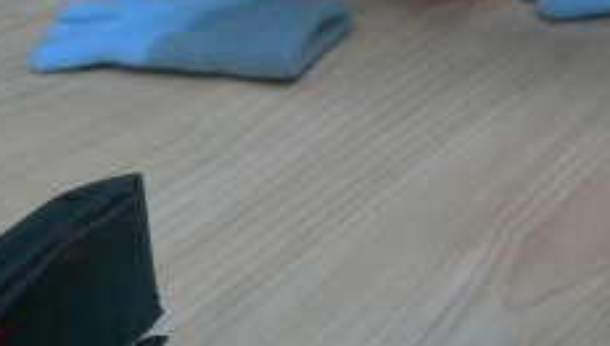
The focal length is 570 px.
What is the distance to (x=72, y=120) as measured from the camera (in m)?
0.227

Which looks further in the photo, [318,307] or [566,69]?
[566,69]

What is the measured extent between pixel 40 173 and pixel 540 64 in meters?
0.188

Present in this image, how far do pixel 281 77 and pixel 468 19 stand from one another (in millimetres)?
91

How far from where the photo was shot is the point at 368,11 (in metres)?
0.269

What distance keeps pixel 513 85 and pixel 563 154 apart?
4.3 cm

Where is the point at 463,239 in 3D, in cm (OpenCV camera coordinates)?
(4.5, 1.9, 15.9)

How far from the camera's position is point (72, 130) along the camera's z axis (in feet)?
0.727

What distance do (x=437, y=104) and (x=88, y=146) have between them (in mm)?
126

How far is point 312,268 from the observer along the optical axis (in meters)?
0.157

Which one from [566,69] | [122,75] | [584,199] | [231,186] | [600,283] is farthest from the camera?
[122,75]

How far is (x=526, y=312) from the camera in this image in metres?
0.138

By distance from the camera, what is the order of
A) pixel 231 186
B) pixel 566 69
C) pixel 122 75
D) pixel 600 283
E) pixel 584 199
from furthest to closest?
pixel 122 75, pixel 566 69, pixel 231 186, pixel 584 199, pixel 600 283

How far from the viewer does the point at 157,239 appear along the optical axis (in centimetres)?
17.4

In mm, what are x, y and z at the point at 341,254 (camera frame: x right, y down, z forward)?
(11, 23, 160)

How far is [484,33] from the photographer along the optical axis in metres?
0.244

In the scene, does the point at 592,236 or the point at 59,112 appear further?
the point at 59,112

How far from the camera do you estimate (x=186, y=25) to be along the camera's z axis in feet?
0.829

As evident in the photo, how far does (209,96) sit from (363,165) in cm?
7.4

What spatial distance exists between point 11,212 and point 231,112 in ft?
0.258

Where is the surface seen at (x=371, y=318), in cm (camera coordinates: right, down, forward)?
(1.7, 3.7, 14.3)

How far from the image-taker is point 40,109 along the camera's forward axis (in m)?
0.234

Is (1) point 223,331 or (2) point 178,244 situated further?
(2) point 178,244
